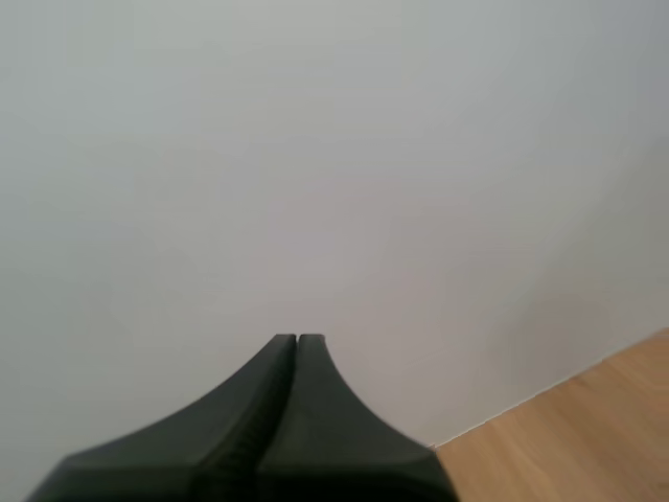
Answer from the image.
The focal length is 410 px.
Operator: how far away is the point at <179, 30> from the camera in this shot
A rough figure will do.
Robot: 23 centimetres
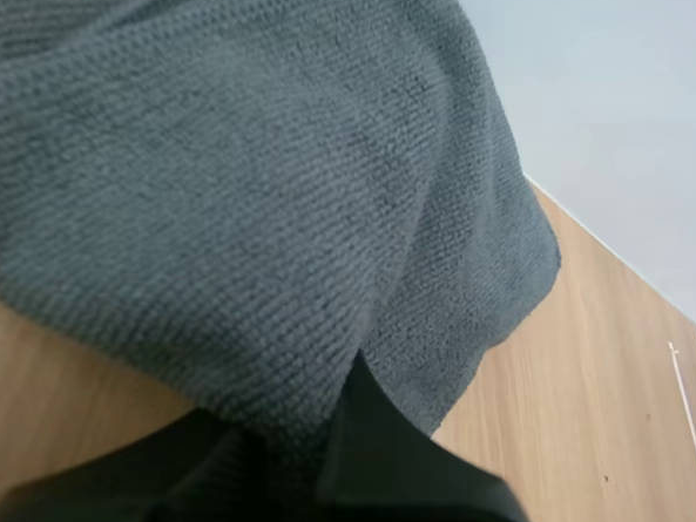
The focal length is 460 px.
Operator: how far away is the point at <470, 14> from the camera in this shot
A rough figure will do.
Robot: 22 centimetres
